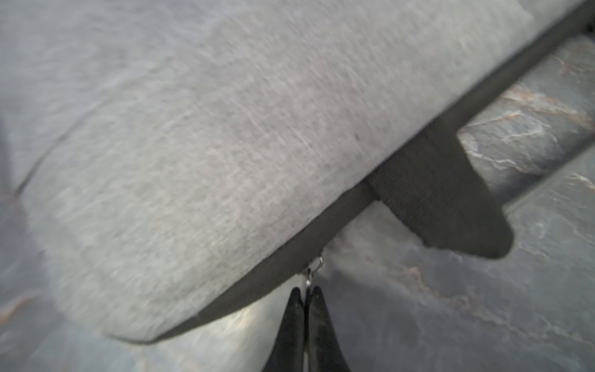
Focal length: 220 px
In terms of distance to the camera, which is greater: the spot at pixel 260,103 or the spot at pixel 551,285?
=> The spot at pixel 551,285.
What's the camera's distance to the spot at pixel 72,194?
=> 0.064 metres.
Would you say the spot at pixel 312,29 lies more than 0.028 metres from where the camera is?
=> Yes.
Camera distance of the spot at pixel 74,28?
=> 0.070 metres.
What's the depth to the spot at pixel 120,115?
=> 0.064 metres.
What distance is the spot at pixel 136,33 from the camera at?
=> 0.068 metres.
